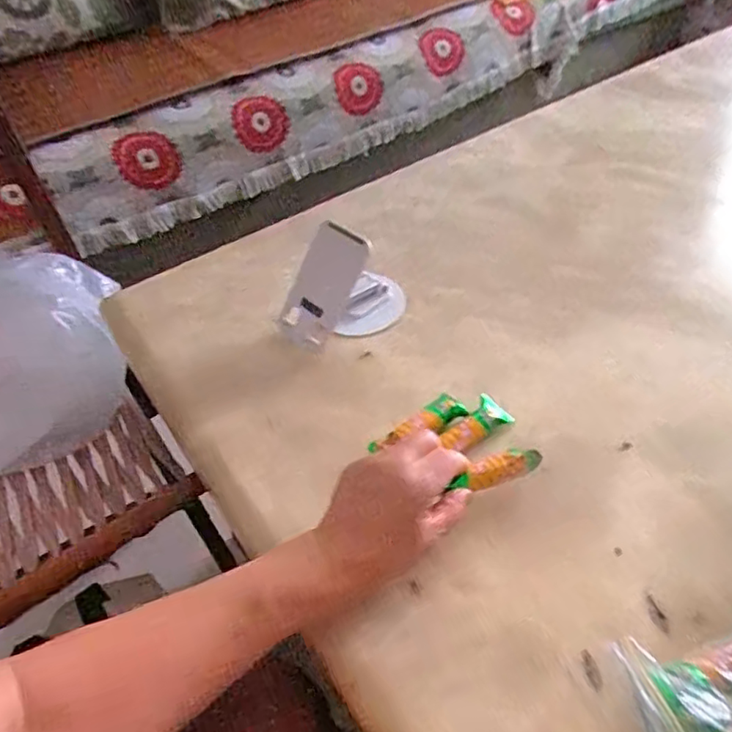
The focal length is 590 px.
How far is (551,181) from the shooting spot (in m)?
0.770

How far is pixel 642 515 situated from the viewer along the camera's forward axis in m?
0.440

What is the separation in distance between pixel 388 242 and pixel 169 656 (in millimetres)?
472

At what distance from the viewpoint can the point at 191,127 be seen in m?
1.096

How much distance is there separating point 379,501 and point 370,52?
1.143 m

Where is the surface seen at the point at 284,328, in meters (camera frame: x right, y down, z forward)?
(-0.081, -0.037, 0.579)

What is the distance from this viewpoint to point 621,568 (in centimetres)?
41.0

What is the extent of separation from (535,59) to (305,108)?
648 millimetres

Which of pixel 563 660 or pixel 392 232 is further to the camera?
pixel 392 232

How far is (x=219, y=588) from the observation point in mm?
358

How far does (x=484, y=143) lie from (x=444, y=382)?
42.7 centimetres

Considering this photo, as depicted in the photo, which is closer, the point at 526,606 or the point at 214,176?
the point at 526,606

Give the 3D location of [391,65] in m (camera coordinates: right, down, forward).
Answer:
(0.055, -0.655, 1.277)

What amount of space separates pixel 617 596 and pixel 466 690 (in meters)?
0.122

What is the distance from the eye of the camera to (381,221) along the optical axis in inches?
27.39

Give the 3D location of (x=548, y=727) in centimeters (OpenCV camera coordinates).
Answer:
(10.8, 21.5, 34.8)

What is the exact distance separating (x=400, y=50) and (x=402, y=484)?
1182mm

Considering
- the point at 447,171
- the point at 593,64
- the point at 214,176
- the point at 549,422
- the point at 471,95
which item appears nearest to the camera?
the point at 549,422

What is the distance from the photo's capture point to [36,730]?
29.4cm

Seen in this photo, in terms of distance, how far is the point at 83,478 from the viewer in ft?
2.123

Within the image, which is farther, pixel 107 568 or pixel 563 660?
pixel 107 568

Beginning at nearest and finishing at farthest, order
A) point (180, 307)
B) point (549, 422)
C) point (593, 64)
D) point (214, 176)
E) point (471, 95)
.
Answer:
point (549, 422) → point (180, 307) → point (214, 176) → point (471, 95) → point (593, 64)

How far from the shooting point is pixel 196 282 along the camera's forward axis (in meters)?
0.657
